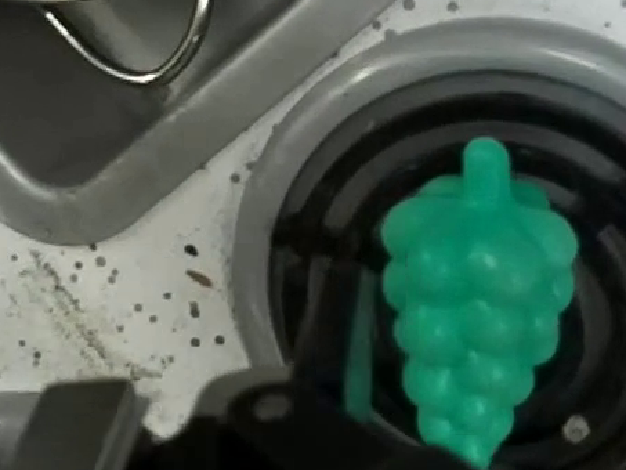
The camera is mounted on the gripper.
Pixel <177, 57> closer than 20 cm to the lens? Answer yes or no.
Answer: No.
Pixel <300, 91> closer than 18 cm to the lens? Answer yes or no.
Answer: No.
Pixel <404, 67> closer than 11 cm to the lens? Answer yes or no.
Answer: No.
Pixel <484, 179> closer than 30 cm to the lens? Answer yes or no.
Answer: Yes.
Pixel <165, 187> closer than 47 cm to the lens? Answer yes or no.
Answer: Yes.
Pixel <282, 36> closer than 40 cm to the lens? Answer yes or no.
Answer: Yes.
